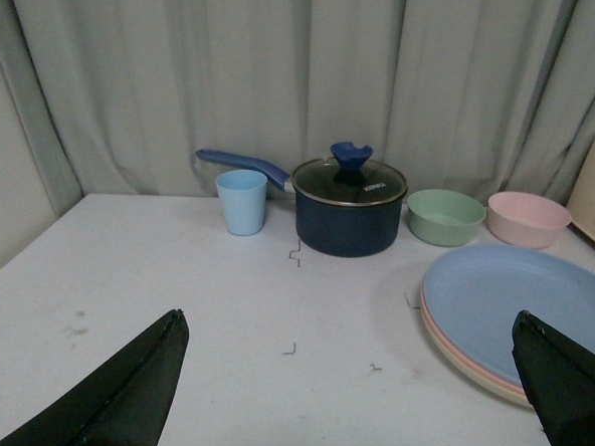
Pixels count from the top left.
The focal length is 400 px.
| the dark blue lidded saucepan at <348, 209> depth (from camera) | 53.0 cm |
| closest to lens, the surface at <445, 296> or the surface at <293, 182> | the surface at <445, 296> |
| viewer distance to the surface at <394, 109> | 59.4 cm |
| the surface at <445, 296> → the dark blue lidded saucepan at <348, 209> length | 16.3 cm |
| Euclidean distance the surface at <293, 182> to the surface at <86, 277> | 30.9 cm |
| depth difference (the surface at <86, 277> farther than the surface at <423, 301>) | 9.6 cm |
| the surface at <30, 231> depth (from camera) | 62.1 cm |
